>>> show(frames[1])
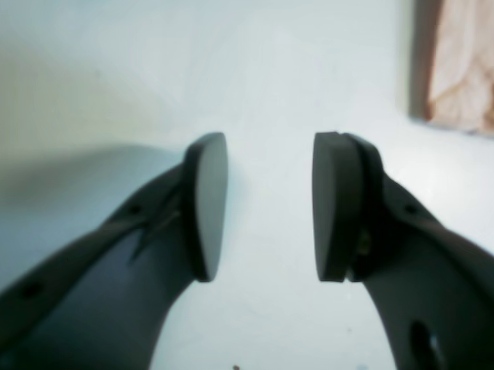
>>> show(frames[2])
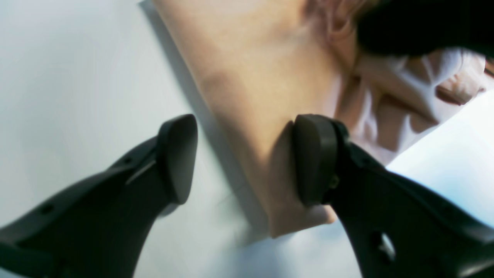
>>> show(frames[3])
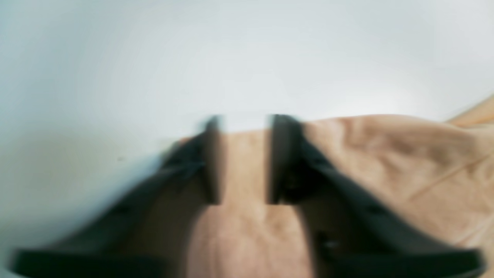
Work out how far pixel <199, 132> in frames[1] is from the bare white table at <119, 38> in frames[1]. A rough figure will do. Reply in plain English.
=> Best guess: 4 cm.
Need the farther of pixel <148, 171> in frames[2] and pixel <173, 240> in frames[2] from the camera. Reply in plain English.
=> pixel <173, 240> in frames[2]
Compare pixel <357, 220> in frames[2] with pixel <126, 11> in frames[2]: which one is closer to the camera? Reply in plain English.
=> Pretty sure it's pixel <357, 220> in frames[2].
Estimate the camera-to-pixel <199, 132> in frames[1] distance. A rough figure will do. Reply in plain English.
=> Pixel <199, 132> in frames[1] sits about 13 cm away.
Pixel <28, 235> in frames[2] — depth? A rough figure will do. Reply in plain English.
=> The camera is 4 cm from pixel <28, 235> in frames[2].
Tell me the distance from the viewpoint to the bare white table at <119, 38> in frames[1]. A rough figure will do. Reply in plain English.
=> Roughly 13 cm from the viewpoint.
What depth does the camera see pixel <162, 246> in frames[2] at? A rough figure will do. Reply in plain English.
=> I'd estimate 10 cm.
